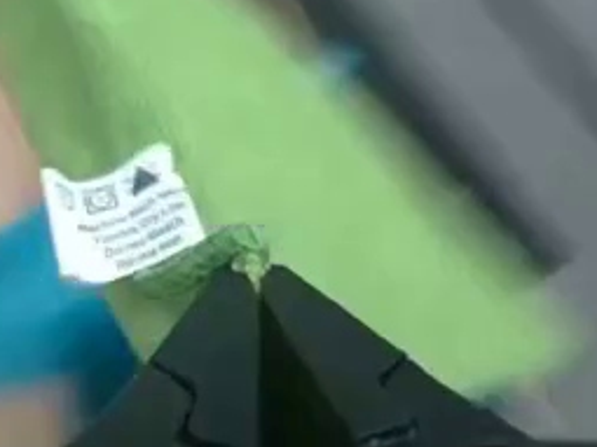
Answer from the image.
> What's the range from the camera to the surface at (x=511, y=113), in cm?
196.5 centimeters.
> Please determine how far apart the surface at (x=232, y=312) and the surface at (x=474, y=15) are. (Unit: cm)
212.1 centimeters.
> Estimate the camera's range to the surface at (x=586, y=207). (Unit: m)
1.910 meters.
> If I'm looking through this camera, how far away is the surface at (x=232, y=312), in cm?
8.9 centimeters.
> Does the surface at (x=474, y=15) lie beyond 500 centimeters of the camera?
No.
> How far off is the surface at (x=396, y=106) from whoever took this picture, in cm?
101.8 centimeters.
